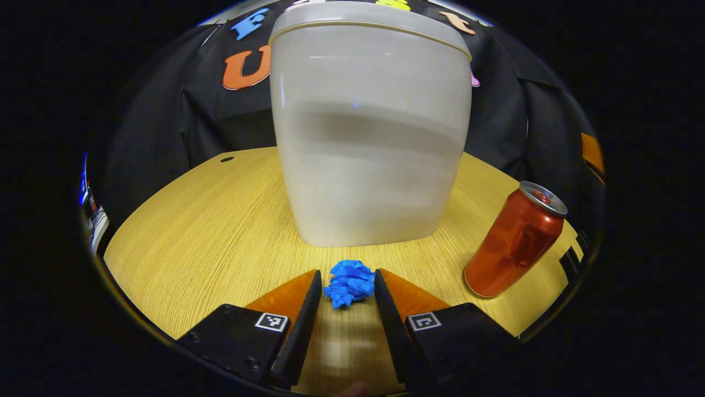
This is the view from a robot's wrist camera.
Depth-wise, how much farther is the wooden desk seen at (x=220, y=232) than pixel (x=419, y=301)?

approximately 0.093 m

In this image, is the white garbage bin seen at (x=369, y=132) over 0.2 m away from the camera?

no

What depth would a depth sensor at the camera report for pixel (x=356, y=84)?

approximately 0.093 m

